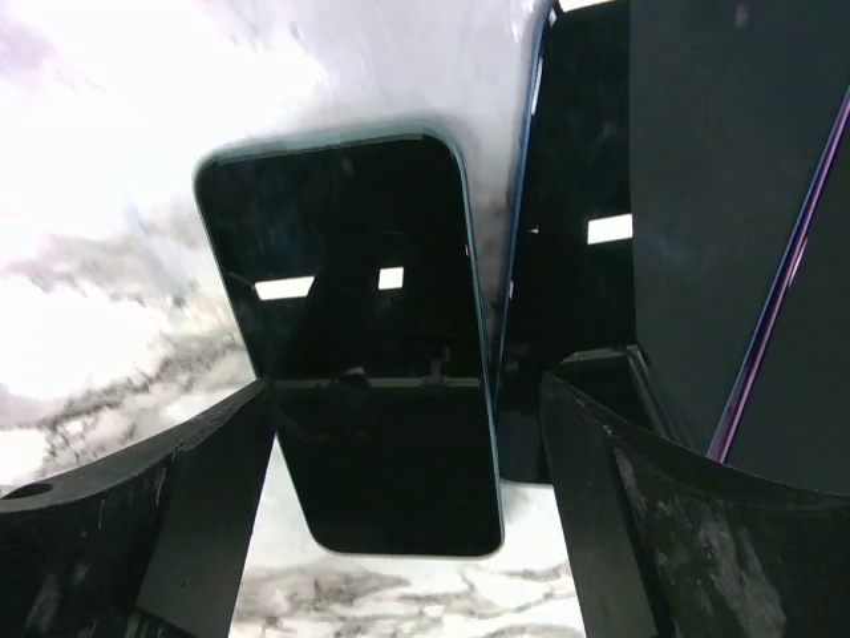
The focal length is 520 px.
Q: Sideways move to line up with the dark phone at 784,422, please. Answer in millimeters. Leave out the unit. Positive means left.
A: -117
Q: How far into the scene is the dark phone at 784,422, counting from the camera? Answer in millimeters. Leave out the unit.
A: 161
